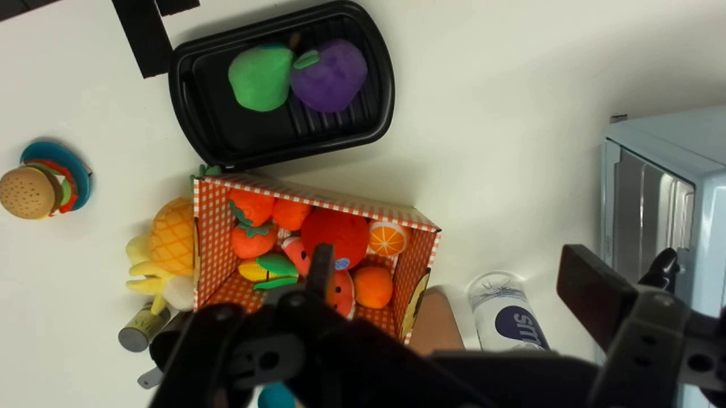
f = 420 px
[request] How far away from the viewer does pixel [476, 148] sit? Answer in a sentence.
[reply] It's roughly 50.1 centimetres from the lens.
[request] How far do you reckon pixel [543, 29] is from pixel [703, 126]? Tell me briefly.
[reply] Approximately 17.8 centimetres.
[request] What's the distance from my viewpoint to pixel [501, 271]? Tell me briefly.
[reply] Depth: 56.3 centimetres.
[request] Depth-wise, pixel [703, 126] or pixel [568, 223]: which comes first? Answer in a sentence.
[reply] I'd say pixel [703, 126].
[request] In the actual world, pixel [339, 237] is how far from pixel [568, 223]? Answer in a sentence.
[reply] That's roughly 29.4 centimetres.
[request] How far is pixel [543, 29] from where the picture was taken? Tell me briefly.
[reply] 44.5 centimetres, roughly.
[request] Is the camera more than 20 centimetres away from pixel [339, 237]?
[reply] yes
[request] How far does the camera sit from pixel [236, 16]? Answer in a sentence.
[reply] That's 47.2 centimetres.
